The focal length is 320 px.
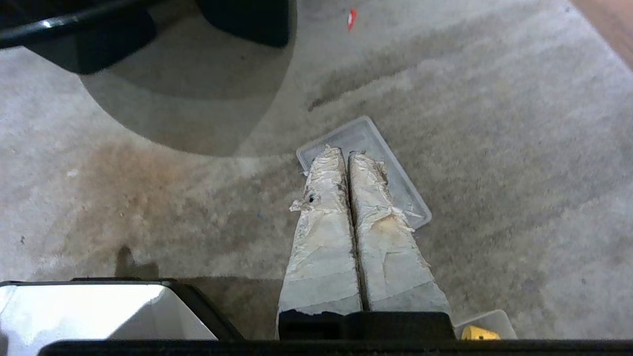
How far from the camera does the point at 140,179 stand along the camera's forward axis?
726 mm

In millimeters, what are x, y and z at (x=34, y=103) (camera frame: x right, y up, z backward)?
(-727, 200, -812)

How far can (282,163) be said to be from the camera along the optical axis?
71.3cm

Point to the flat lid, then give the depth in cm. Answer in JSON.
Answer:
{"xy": [395, 182], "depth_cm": 67.7}

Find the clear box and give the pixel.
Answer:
[486, 324]

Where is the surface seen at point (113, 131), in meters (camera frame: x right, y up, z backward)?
(-0.497, 0.121, -0.770)

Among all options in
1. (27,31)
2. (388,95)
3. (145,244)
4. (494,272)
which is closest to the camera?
(27,31)

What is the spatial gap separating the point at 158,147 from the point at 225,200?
0.723 ft

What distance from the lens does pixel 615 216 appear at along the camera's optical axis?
63.4cm

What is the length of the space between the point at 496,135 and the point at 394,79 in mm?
262

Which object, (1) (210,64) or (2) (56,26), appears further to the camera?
(1) (210,64)

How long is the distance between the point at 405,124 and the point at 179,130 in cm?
53.0

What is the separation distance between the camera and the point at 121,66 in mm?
829

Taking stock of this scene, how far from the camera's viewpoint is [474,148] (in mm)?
695

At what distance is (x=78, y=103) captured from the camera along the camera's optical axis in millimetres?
803

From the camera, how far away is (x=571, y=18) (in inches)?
30.97

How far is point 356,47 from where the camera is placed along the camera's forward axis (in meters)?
0.797

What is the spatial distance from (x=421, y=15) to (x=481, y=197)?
49.4 cm

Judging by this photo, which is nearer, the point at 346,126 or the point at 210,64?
the point at 346,126
